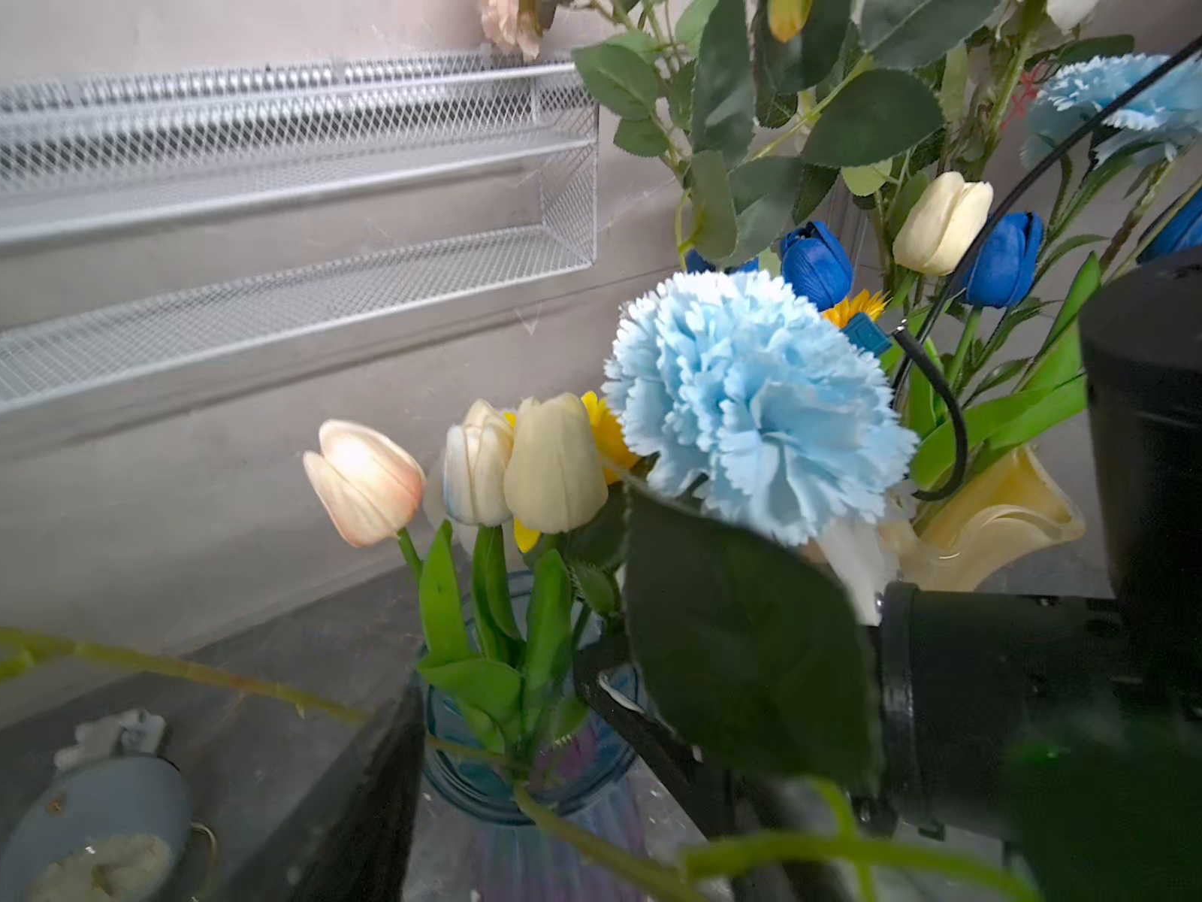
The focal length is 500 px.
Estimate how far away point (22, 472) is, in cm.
39.8
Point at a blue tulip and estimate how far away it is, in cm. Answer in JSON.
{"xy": [1004, 270], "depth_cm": 24.7}
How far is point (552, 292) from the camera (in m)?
0.536
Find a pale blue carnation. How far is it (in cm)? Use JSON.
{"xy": [743, 389], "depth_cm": 10.0}
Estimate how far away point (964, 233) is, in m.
0.240
